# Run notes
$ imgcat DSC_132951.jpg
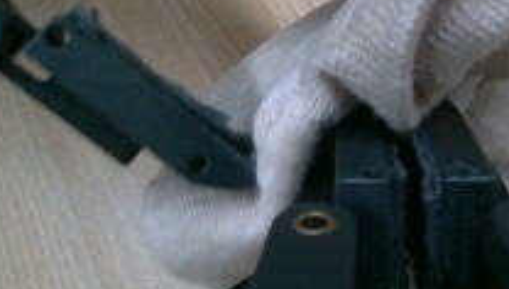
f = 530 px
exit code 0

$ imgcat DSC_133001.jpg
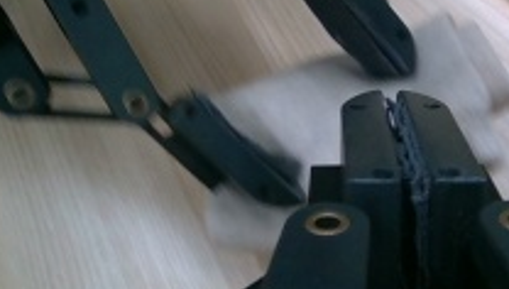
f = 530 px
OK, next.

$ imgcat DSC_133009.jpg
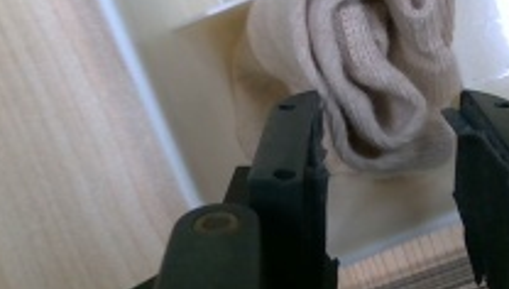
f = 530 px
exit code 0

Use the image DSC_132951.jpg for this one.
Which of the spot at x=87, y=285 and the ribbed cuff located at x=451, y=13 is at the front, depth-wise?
The ribbed cuff located at x=451, y=13
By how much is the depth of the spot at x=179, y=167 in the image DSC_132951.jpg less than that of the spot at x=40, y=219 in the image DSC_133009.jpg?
11.5 centimetres
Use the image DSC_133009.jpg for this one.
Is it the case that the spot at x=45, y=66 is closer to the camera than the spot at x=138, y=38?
Nope
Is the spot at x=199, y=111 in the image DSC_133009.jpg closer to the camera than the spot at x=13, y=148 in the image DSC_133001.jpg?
Yep
